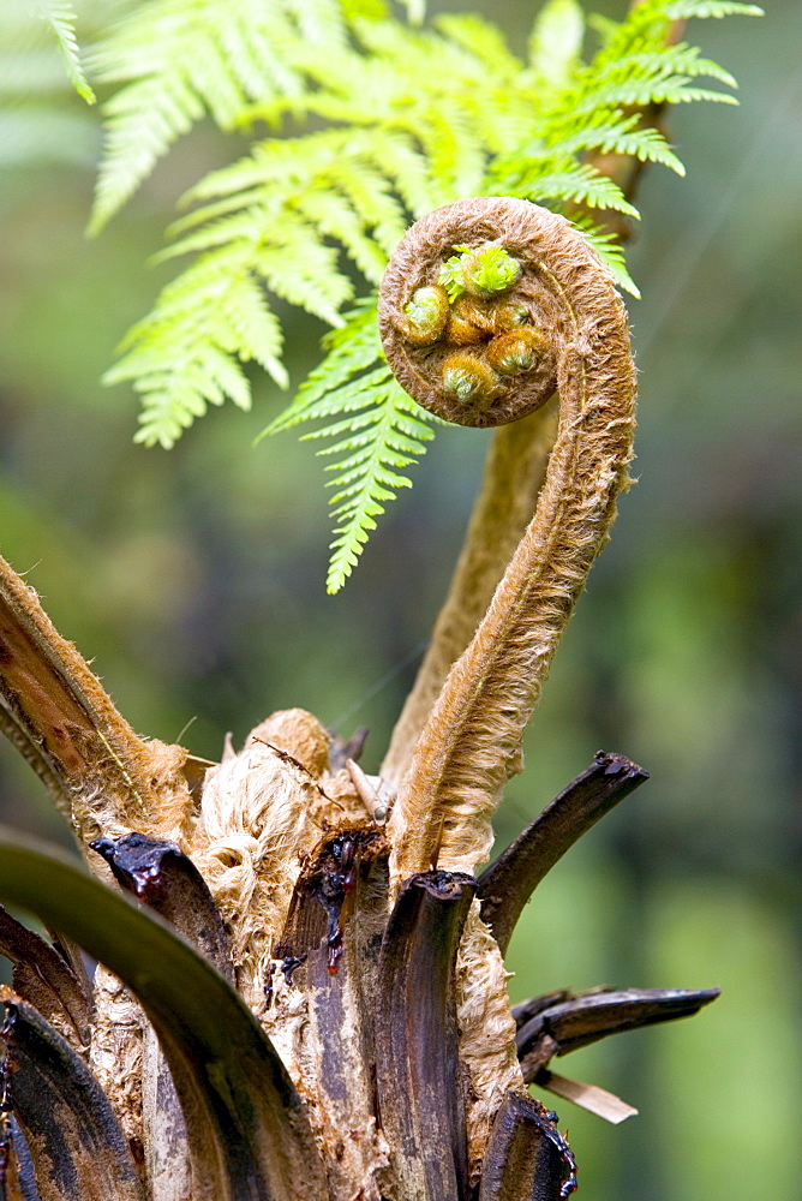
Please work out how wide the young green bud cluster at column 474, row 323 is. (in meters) approximately 0.049 meters
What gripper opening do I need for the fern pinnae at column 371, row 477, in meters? approximately 0.035 meters
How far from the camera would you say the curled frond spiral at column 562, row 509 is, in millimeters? approximately 409 millimeters
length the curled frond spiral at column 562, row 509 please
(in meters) approximately 0.202 meters
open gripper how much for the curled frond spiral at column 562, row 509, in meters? approximately 0.074 meters
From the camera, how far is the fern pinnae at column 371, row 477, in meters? approximately 0.444 meters
